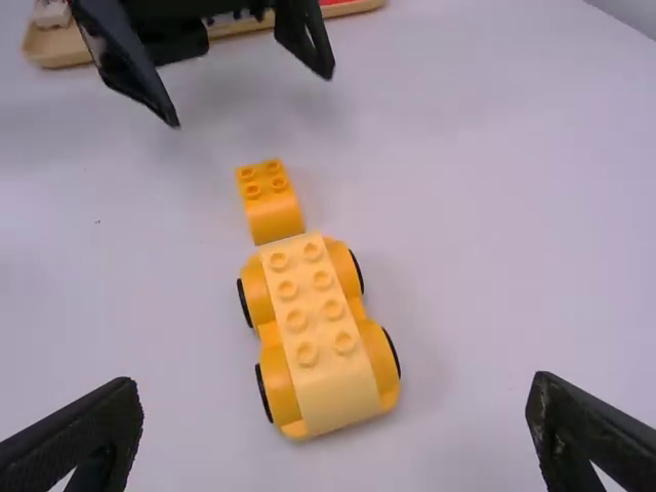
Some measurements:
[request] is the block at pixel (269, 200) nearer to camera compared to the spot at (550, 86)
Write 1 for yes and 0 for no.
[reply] 1
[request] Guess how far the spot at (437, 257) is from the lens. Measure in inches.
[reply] 9.3 inches
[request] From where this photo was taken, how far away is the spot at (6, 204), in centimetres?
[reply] 27.3 centimetres
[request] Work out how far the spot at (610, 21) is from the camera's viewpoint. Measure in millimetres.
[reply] 404 millimetres
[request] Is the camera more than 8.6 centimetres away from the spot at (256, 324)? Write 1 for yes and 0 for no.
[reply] 1
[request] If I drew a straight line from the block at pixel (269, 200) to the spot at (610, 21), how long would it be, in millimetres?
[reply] 414 millimetres
